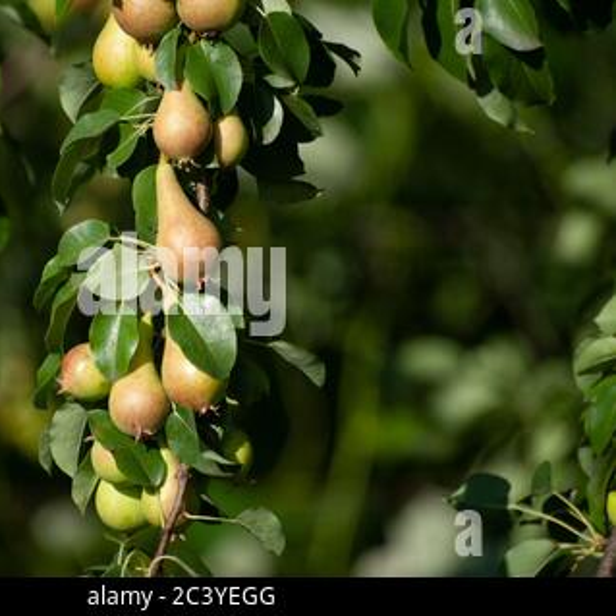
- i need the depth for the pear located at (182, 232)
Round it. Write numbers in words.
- One hundred forty-four centimetres.
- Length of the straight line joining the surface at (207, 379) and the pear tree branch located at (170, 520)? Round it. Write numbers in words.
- Twelve centimetres.
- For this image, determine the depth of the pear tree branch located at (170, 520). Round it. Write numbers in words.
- One hundred fifty-one centimetres.
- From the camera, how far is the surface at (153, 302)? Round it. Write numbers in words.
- One hundred forty-eight centimetres.
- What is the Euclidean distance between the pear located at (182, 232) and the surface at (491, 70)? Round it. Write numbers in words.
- Twenty-seven centimetres.
